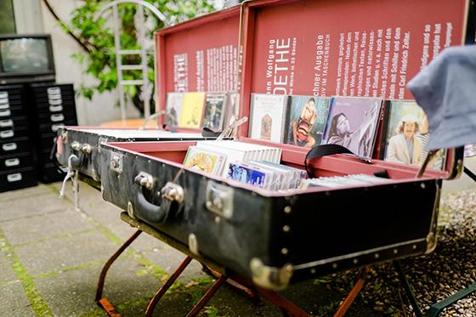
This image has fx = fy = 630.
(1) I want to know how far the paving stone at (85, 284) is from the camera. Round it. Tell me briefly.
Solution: Relative to the camera, the paving stone at (85, 284) sits at a depth of 8 ft.
